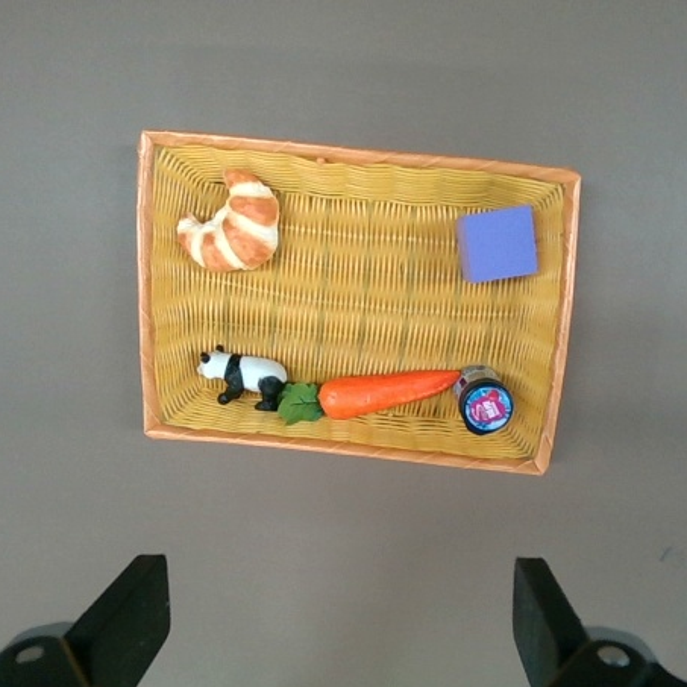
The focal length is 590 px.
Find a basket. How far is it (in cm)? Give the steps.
Position in the image: (361, 294)
Opposite edges: (139, 282), (568, 322)
Apparent size = √((568 - 139)² + (322 - 282)²) = 431 px
Actual size ≈ 39.7 cm
Depth = focal length · actual size / apparent size = 590 · 39.7 / 431 = 54.3 cm
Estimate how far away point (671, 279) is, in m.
0.593
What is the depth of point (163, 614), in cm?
15.0
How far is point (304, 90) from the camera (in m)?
0.568
